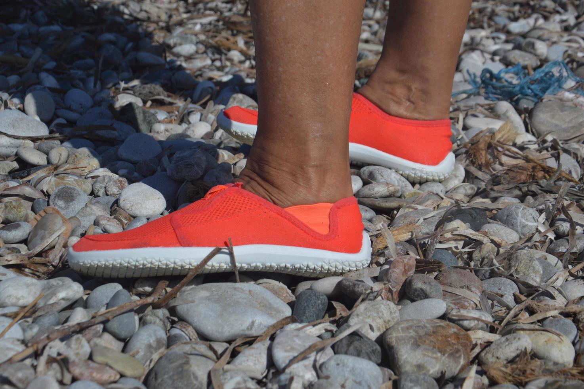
What is the direct line distance between the round stone located at (230, 309) and the mesh shoe upper located at (236, 225)? Answer: Approximately 84 mm.
What is the direct line distance between the white rubber sole located at (219, 261) and the coral water shoe located at (247, 234)? Answer: Approximately 34 mm.
What is the direct line distance between the wooden stick located at (87, 323) and point (495, 241)? Answer: Approximately 393 mm.
What is the direct line distance between point (138, 286) and point (397, 45)? Answer: Approximately 416 mm.
How far is the coral water shoe located at (247, 234) from me, looking through this camera? Answer: Its depth is about 684 mm.
